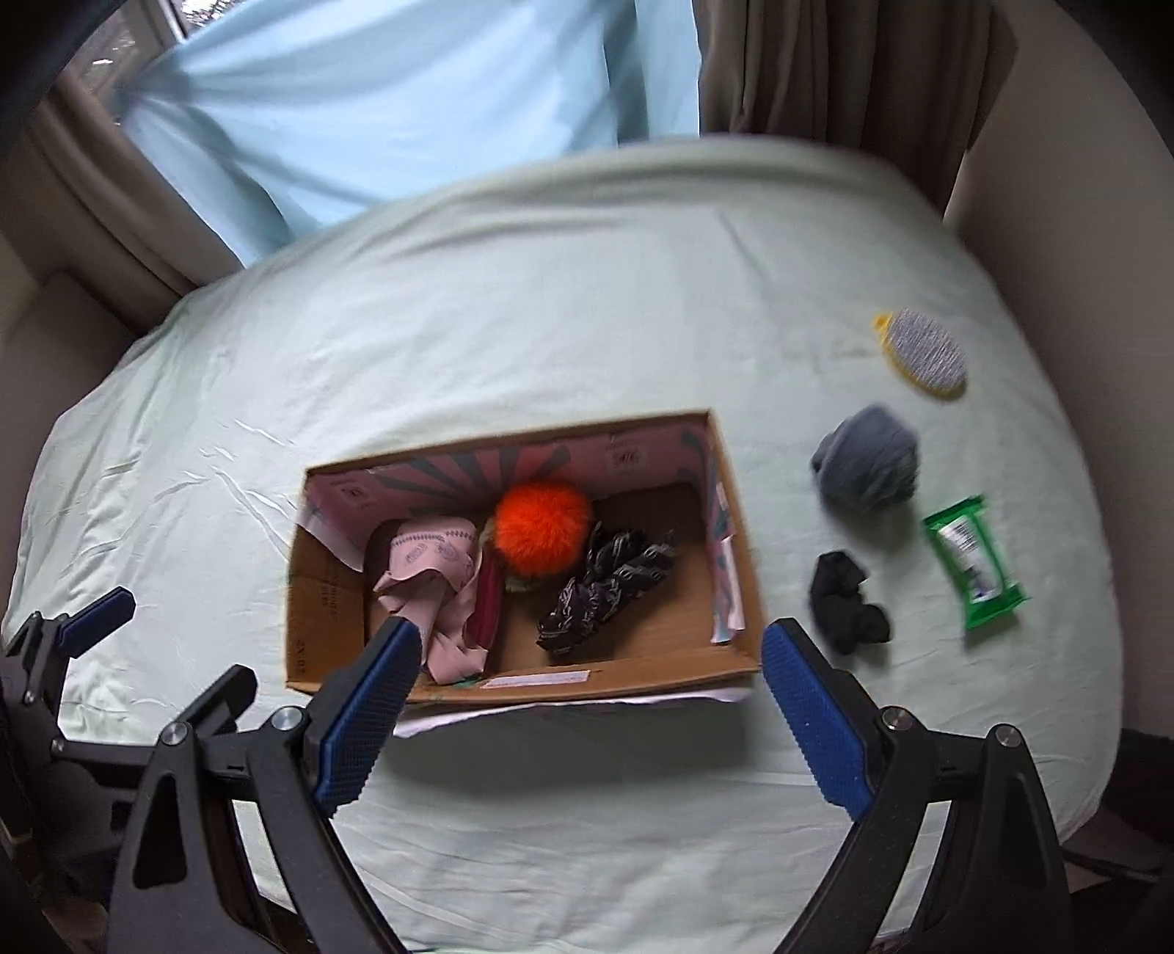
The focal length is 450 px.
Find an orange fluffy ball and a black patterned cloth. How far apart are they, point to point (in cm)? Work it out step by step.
Orange fluffy ball: pixel (539, 529), depth: about 30.0 cm
Black patterned cloth: pixel (604, 591), depth: about 30.5 cm
Difference in the image plane: about 6.1 cm
Depth difference = 30.5 - 30.0 = 0.5 cm
Total distance = sqrt(difference in the image plane^2 + depth difference^2) = sqrt(6.1^2 + 0.5^2) = 6.1 cm
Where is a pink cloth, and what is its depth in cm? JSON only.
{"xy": [434, 579], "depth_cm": 28.0}
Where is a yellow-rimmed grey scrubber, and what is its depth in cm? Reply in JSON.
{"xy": [924, 352], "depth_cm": 34.8}
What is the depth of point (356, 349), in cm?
48.6
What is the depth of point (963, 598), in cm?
27.5
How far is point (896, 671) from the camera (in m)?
0.269
